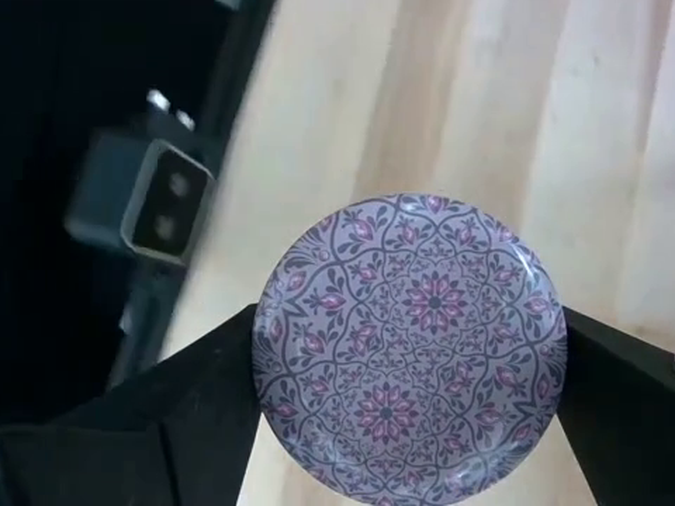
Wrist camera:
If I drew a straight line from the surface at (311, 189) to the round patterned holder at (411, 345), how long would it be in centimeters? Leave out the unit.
13.7

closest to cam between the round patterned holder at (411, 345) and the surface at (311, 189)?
round patterned holder at (411, 345)

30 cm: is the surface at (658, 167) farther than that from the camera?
No.

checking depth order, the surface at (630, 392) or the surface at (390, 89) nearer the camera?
surface at (630, 392)

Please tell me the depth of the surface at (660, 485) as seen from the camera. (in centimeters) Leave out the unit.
6.5

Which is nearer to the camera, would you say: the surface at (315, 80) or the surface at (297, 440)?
surface at (297, 440)

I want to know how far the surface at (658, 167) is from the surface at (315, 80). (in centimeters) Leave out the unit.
15.9

